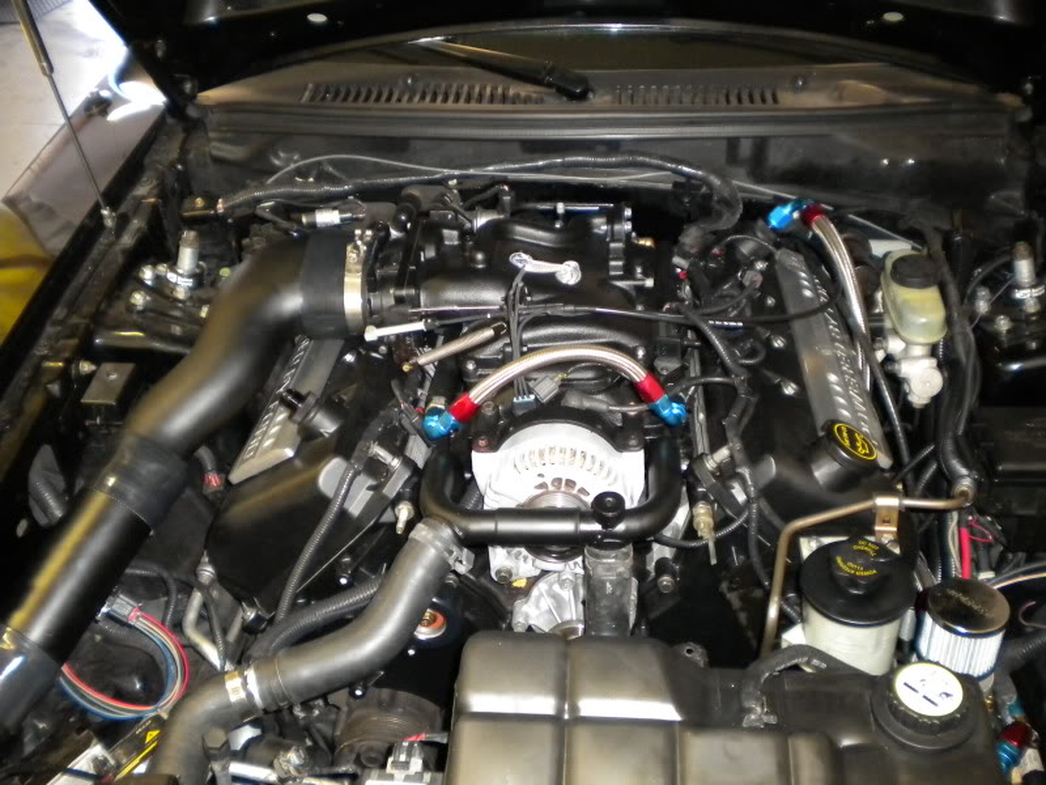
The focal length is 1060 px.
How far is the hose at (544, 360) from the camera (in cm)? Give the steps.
Endpoints: (421, 423), (686, 409)
Physical size: about 27.5 cm
Size in the image = sqrt((686 - 421)^2 + (423 - 409)^2) = 265 px
Distance = focal length * physical size / size in the image = 1060 * 27.5 / 265 = 110.0 cm
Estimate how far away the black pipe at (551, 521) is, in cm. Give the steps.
Endpoints: (420, 500), (683, 486)
Physical size: about 24.5 cm
Size in the image = sqrt((683 - 420)^2 + (500 - 486)^2) = 263 px
Distance = focal length * physical size / size in the image = 1060 * 24.5 / 263 = 98.7 cm
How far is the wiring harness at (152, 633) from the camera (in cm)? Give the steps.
Endpoints: (159, 620), (92, 715)
Physical size: about 11.2 cm
Size in the image = sqrt((159 - 92)^2 + (715 - 620)^2) = 116 px
Distance = focal length * physical size / size in the image = 1060 * 11.2 / 116 = 102.3 cm
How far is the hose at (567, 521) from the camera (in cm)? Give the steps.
Endpoints: (419, 500), (682, 487)
Physical size: about 24.5 cm
Size in the image = sqrt((682 - 419)^2 + (500 - 487)^2) = 263 px
Distance = focal length * physical size / size in the image = 1060 * 24.5 / 263 = 98.7 cm
